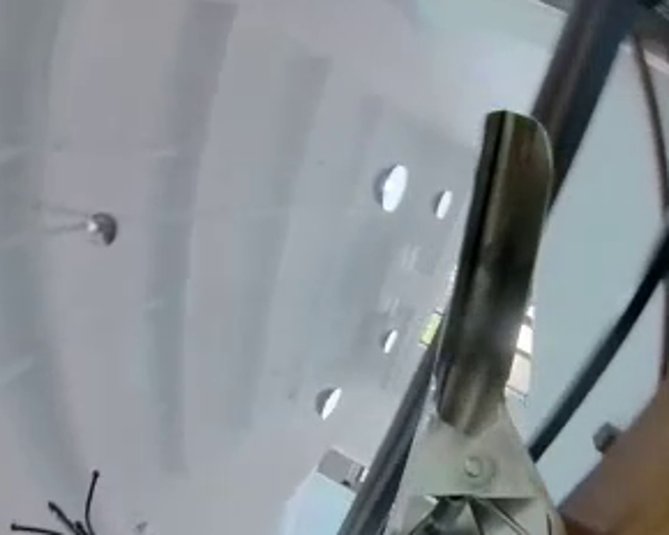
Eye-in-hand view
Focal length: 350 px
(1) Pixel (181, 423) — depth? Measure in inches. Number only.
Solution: 168.2
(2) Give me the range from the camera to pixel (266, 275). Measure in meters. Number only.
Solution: 4.780
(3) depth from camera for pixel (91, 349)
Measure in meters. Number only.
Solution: 2.897
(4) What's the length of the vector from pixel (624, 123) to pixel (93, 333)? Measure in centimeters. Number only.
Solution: 405.2
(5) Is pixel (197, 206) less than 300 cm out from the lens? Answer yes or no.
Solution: no
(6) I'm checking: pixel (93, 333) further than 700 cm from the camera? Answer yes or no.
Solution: no
